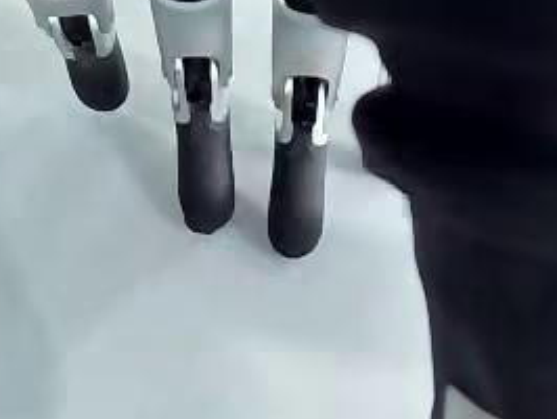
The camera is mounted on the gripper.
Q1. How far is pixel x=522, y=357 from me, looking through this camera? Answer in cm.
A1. 6.2 cm.

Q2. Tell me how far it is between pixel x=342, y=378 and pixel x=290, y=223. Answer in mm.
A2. 32 mm.

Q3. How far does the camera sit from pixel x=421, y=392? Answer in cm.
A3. 12.1 cm.

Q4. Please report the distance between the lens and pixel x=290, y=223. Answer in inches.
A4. 4.7 in.

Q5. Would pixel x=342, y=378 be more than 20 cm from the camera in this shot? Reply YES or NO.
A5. NO.

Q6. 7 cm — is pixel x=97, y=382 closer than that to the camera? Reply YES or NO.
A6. NO.

